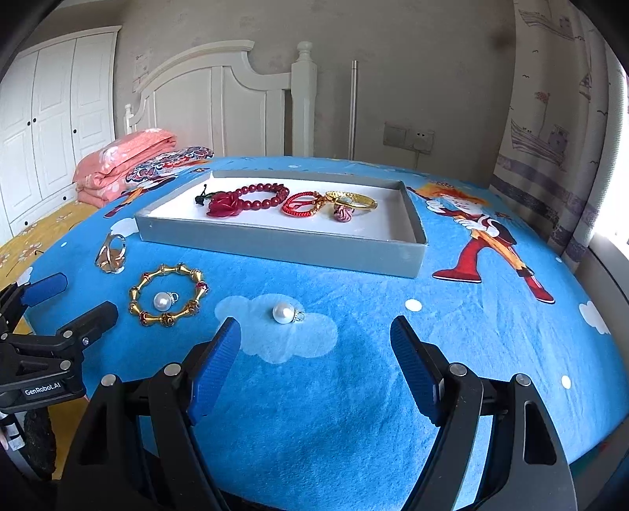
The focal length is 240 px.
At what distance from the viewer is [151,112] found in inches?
41.57

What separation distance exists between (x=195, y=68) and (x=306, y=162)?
0.976 m

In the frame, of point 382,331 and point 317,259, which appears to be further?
point 317,259

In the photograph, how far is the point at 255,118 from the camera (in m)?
0.857

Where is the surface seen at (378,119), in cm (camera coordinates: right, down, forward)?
(21.9, -49.5, 73.0)

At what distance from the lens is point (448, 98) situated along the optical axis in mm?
588

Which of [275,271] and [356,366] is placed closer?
[356,366]

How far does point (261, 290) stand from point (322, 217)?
4.92 inches

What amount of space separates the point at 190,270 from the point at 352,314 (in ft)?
0.433

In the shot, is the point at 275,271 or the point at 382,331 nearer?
the point at 382,331

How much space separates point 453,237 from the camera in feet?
0.816

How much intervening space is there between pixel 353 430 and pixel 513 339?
0.439 feet

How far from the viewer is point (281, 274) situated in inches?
7.41

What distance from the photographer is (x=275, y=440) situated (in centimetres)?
8.7

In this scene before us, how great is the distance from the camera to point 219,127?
0.942m

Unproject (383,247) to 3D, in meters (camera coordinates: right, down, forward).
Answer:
(0.049, -0.009, 0.173)

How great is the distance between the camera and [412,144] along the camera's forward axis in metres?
0.727
